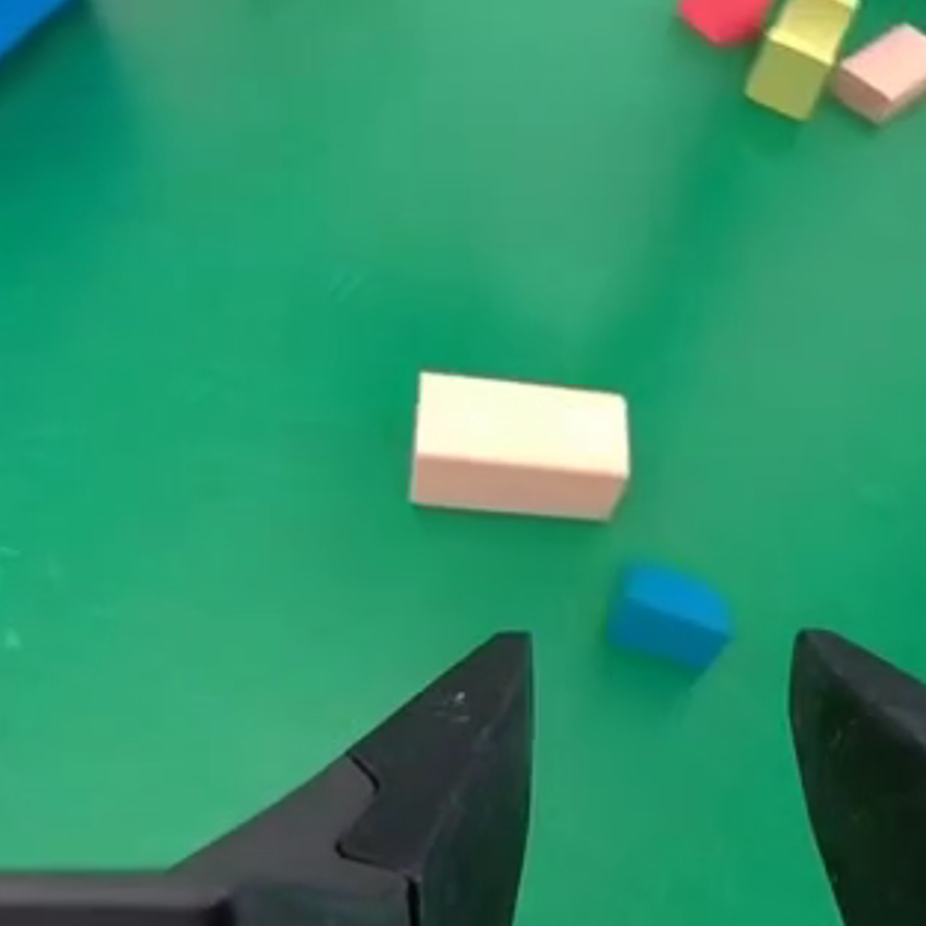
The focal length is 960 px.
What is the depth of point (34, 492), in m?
0.261
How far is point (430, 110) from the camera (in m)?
0.375
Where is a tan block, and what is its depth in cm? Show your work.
Pixel: (522, 445)
Opposite edges: (415, 437), (630, 459)
Size in pixels = sqrt((630 - 415)**2 + (459 - 437)**2) = 216 px
Real size ~ 6.1 cm
Distance = focal length * real size / size in pixels = 960 * 6.1 / 216 = 27.1 cm
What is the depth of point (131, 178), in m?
0.327
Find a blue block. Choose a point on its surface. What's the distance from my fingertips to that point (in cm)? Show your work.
Where the fingertips would meet: at (661, 692), depth ~ 11.0 cm
Blue block: at (667, 613), depth ~ 25.8 cm
Ahead = object depth - fingertip depth = 25.8 - 11.0 = 14.8 cm
Right of the fingertips ~ 1.5 cm
Down from the fingertips ~ 0.5 cm
Distance = sqrt(ahead**2 + right**2 + down**2) = sqrt(14.8**2 + 1.5**2 + 0.5**2) = 14.9 cm
